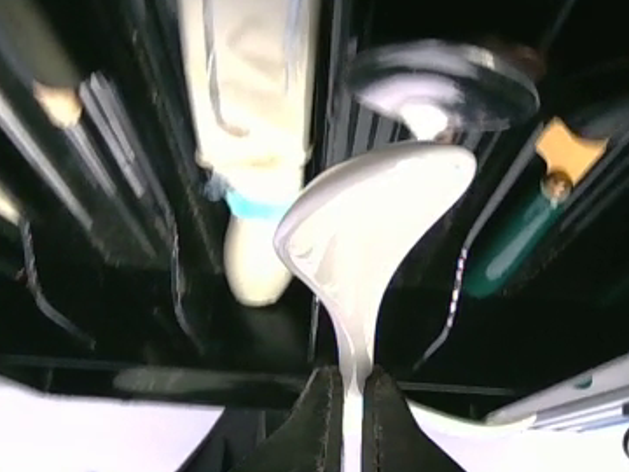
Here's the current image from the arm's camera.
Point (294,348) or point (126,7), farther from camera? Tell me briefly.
I think point (294,348).
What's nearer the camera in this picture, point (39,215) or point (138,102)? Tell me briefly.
Point (138,102) is nearer the lens.
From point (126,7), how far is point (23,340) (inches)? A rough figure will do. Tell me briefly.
Approximately 7 inches.
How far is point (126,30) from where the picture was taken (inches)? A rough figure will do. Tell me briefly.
I'd say 5 inches.
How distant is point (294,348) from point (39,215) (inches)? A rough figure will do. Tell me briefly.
It comes to 4 inches.
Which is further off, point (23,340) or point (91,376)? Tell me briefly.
Point (91,376) is further away.
